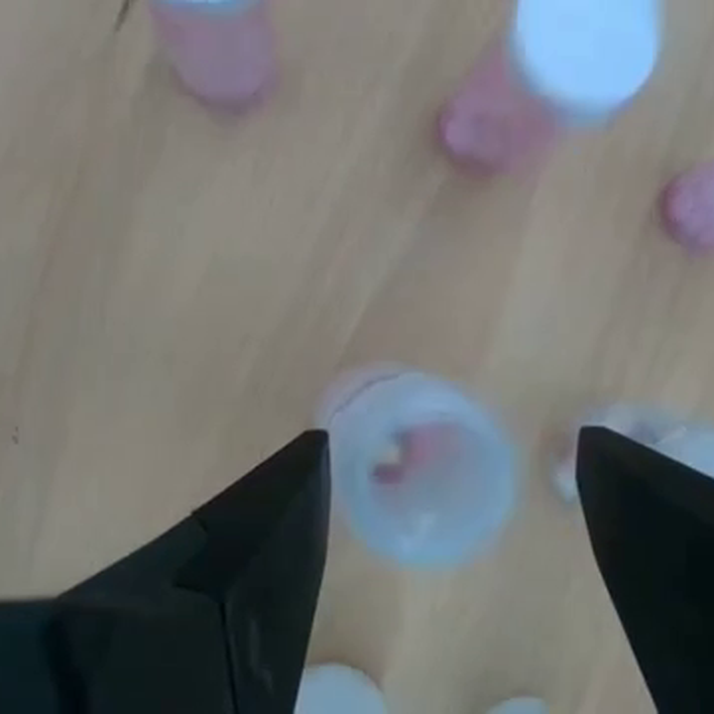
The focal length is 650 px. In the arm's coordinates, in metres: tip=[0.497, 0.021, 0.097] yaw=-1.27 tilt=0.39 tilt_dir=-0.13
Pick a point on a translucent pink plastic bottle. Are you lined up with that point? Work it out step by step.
Translucent pink plastic bottle: pixel (215, 36)
Spot straight below the gripper: (448, 463)
Error right in the picture: about -0.042 m
Error up in the picture: about 0.078 m
Picture right, in the arm's axes = (cos(yaw), sin(yaw)) = (cos(-1.27), sin(-1.27)) = (0.296, -0.955)
Picture up, in the arm's axes = (-sin(yaw), cos(yaw)) = (0.955, 0.296)
Move = error right * picture right + error up * picture up = -0.042 * (0.296, -0.955) + 0.078 * (0.955, 0.296) = (0.062, 0.063) m
Target = tip + move = (0.497, 0.021) + (0.062, 0.063) = (0.559, 0.084) m
Length of the move = sqrt(0.062^2 + 0.063^2) = 0.088 m
Lined up (within 0.02 m)? 0.088 >= 0.02, so no
